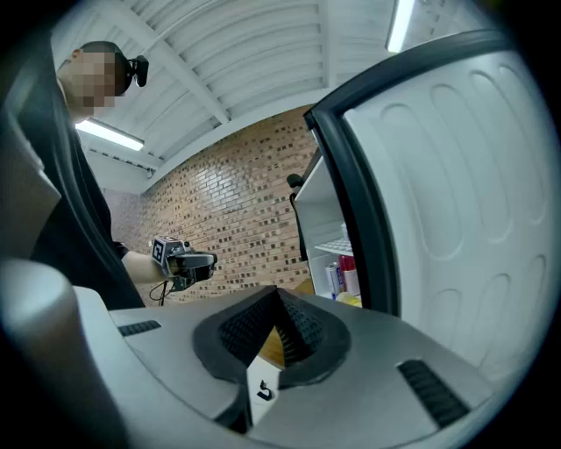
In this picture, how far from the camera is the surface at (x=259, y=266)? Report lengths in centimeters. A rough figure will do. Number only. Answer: 134
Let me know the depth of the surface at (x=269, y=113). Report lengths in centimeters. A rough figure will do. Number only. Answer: 135
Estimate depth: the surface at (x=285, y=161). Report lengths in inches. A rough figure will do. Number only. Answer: 51
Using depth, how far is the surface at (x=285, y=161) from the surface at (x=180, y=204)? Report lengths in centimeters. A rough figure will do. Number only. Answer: 158
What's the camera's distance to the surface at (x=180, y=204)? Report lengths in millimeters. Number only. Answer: 1631
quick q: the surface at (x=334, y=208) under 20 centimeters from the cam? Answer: nope
